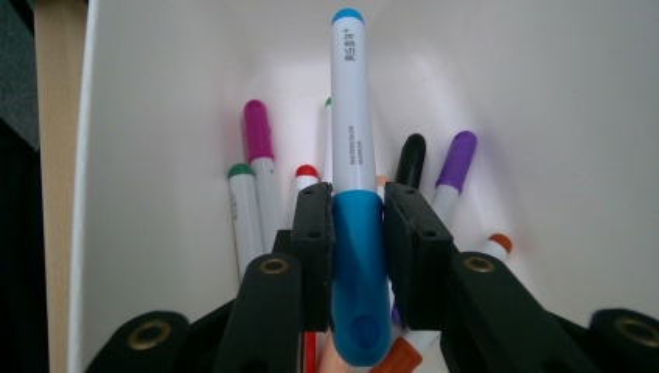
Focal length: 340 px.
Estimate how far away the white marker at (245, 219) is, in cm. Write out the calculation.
Actual size: about 1.4 cm
Opposite edges: (234, 221), (258, 218)
Size in pixels = sqrt((258 - 234)^2 + (221 - 218)^2) = 24 px
Distance from the camera = focal length * actual size / size in pixels = 340 * 1.4 / 24 = 19.8 cm
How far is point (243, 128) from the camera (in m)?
0.234
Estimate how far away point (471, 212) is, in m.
0.225
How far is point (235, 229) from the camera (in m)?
0.198
